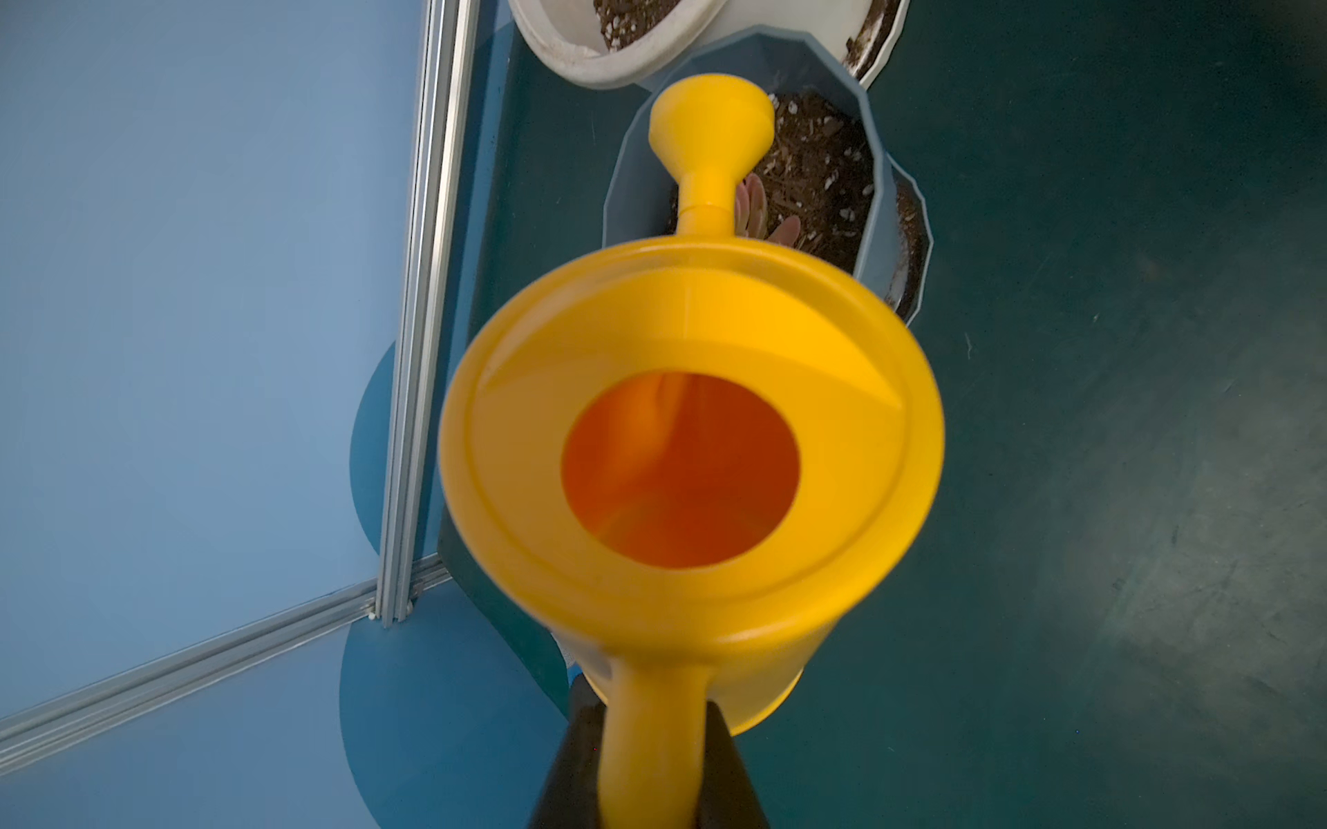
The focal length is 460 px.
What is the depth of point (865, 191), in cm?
20.6
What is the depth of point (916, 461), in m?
0.072
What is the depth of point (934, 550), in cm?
29.9
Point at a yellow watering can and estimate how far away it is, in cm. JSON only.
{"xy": [647, 322], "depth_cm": 8.8}
